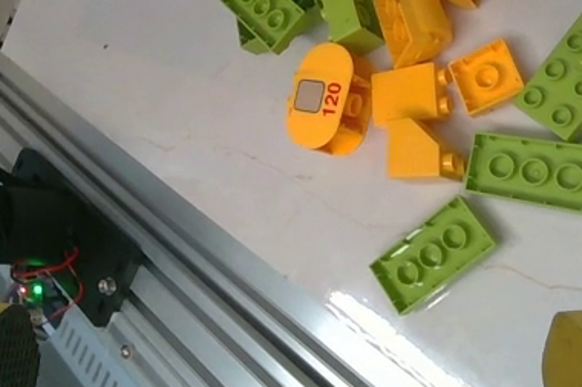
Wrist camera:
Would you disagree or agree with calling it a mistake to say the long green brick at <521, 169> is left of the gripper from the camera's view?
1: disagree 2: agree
2
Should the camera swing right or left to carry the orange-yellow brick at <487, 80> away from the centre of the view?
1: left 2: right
1
